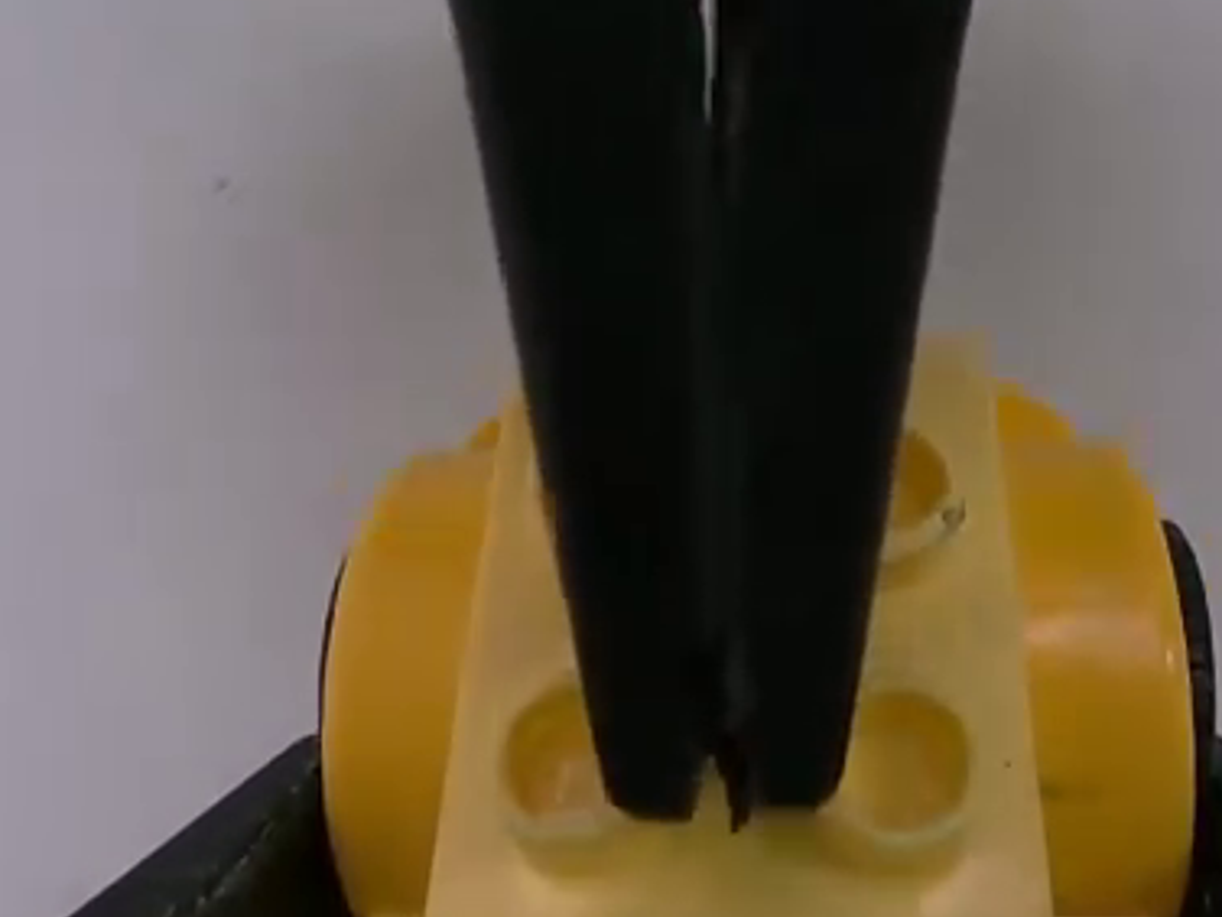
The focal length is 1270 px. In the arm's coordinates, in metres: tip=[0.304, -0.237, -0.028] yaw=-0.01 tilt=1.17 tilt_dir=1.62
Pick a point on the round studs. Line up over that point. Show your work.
Round studs: pixel (908, 762)
Spot straight below the gripper: (746, 811)
Offset right in the picture: about 0.012 m
Offset up in the picture: about -0.007 m (measured parallel to the ground, though from here the point appears above the landing spot)
Picture right, in the arm's axes = (cos(yaw), sin(yaw)) = (cos(-0.01), sin(-0.01)) = (1.000, -0.010)
Picture up, in the arm's axes = (-sin(yaw), cos(yaw)) = (0.010, 1.000)
Move = offset right * picture right + offset up * picture up = 0.012 * (1.000, -0.010) + (-0.007) * (0.010, 1.000) = (0.012, -0.007) m
Goal = tip + move = (0.304, -0.237) + (0.012, -0.007) = (0.316, -0.244) m
Length of the move = sqrt(0.012^2 + (-0.007)^2) = 0.014 m
Lined up already (within 0.02 m)? 0.014 < 0.02, so yes
